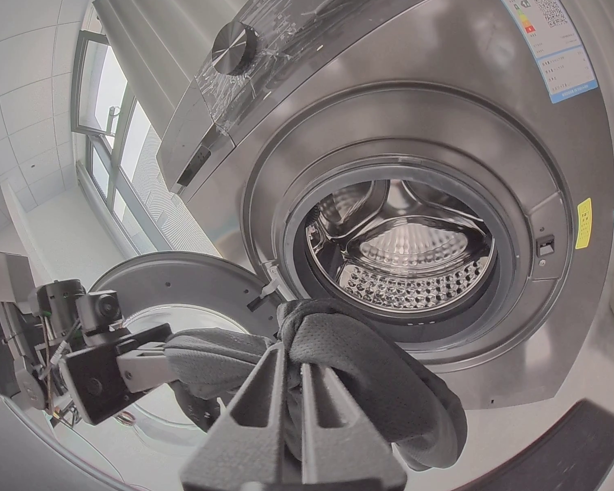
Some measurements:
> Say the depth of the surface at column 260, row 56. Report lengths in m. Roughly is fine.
Somewhere near 0.15 metres.
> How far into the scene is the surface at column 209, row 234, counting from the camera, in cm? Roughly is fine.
Somewhere near 38 centimetres.
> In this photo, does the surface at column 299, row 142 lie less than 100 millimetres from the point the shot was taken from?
no
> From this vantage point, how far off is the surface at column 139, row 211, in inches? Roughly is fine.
82 inches from the camera.
